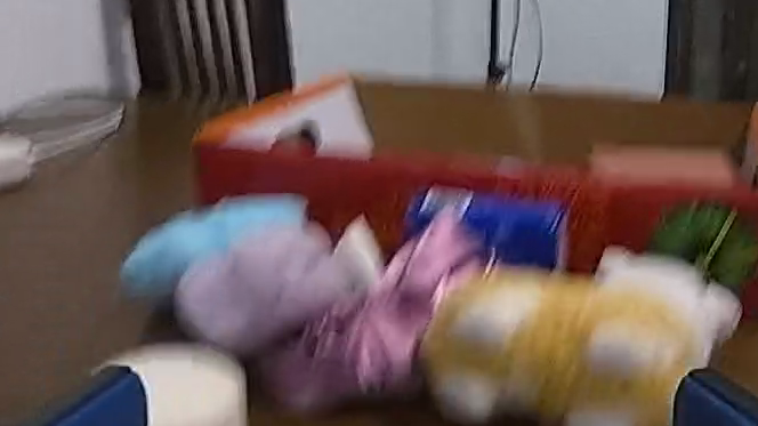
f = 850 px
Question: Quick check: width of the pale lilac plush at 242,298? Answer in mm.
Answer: About 42 mm, judging by the image.

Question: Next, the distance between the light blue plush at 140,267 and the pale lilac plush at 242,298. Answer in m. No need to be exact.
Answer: Somewhere around 0.11 m.

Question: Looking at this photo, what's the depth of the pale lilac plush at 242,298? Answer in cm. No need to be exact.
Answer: Close to 32 cm.

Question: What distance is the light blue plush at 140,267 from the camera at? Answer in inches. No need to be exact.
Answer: Roughly 16 in from the viewpoint.

